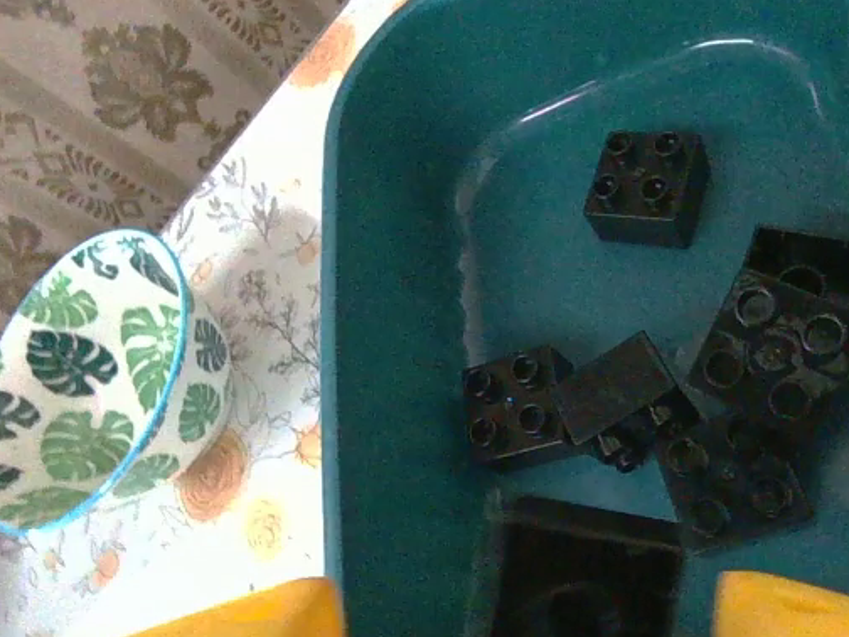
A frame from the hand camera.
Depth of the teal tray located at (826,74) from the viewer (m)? Approximately 0.202 m.
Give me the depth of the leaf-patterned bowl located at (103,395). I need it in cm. Its depth is about 29.8 cm.
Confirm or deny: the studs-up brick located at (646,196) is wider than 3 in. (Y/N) N
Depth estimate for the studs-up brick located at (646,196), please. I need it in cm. Roughly 20.5 cm.
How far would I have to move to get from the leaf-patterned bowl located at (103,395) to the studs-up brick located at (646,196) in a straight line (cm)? Around 25.7 cm, point to point.
